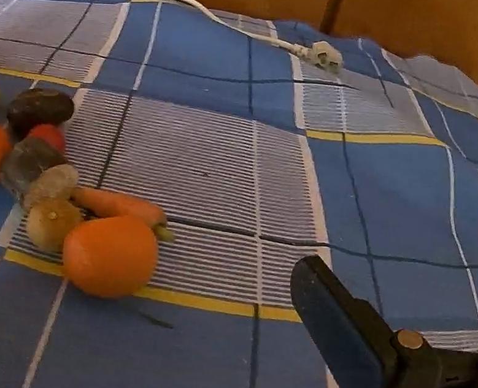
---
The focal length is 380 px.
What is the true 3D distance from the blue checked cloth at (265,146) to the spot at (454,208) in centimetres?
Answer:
16.7
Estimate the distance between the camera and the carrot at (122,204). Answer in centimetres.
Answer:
17.8
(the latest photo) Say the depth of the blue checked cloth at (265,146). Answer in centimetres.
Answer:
26.8
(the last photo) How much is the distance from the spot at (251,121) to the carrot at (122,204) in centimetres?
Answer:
13.8
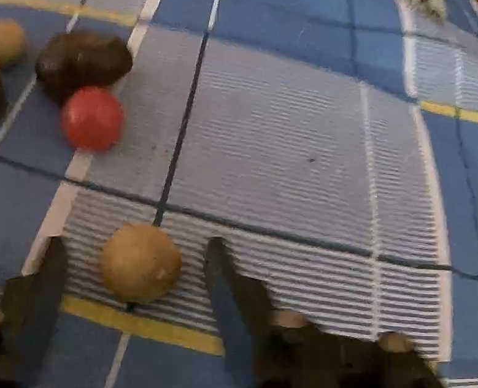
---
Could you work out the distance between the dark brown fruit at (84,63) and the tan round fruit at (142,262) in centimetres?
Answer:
8.8
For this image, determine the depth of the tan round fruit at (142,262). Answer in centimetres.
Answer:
10.9
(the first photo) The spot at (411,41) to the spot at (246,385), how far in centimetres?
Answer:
50.2
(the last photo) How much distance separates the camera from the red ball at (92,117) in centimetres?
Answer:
13.2
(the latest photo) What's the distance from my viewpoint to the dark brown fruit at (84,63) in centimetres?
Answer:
14.0
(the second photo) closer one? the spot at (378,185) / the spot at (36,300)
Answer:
spot at (36,300)
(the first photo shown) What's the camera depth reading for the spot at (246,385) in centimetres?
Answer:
15.3
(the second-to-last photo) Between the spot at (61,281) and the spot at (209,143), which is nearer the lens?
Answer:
spot at (61,281)
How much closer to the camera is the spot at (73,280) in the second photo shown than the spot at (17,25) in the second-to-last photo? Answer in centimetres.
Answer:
17.3
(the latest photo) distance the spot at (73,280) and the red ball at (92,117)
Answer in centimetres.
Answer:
6.1
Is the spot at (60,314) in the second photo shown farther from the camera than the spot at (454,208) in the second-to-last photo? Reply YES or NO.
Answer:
NO.
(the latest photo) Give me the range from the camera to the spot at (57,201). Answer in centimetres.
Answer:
13.1
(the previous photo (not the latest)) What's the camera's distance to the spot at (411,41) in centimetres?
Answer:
47.6
